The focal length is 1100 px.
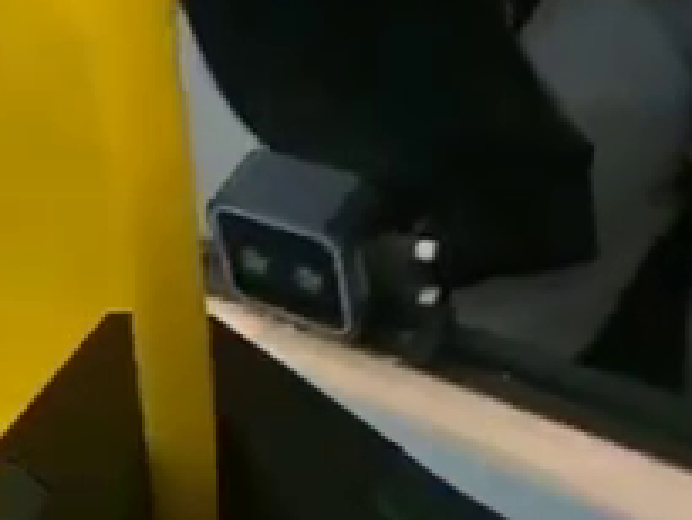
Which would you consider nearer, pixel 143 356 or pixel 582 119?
pixel 143 356

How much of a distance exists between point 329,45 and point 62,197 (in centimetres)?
45.5

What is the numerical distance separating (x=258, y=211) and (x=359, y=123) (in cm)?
29.4

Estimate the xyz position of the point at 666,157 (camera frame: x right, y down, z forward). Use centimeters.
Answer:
(17.6, -6.0, 68.3)

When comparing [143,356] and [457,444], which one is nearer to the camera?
[143,356]

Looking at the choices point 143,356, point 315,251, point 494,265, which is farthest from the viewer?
point 494,265

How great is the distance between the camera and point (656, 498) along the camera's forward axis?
0.322 meters

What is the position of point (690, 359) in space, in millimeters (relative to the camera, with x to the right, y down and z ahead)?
(186, 54, 689)

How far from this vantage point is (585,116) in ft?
2.126

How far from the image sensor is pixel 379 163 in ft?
1.974

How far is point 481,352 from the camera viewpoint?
348 mm

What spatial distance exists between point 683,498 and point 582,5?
405mm

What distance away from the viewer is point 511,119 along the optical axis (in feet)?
1.986

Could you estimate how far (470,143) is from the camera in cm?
59.7

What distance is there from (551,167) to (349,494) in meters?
0.548

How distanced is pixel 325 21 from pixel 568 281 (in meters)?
0.191

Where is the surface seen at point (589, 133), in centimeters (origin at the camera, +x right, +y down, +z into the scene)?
(12.8, -7.1, 64.8)

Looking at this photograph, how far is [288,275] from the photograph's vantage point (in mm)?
331

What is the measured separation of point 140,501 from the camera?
0.072 m

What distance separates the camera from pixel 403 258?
0.333 metres

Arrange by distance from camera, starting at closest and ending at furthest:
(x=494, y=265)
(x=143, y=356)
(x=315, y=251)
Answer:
1. (x=143, y=356)
2. (x=315, y=251)
3. (x=494, y=265)

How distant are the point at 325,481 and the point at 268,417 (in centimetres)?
1.0

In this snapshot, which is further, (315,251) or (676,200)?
(676,200)
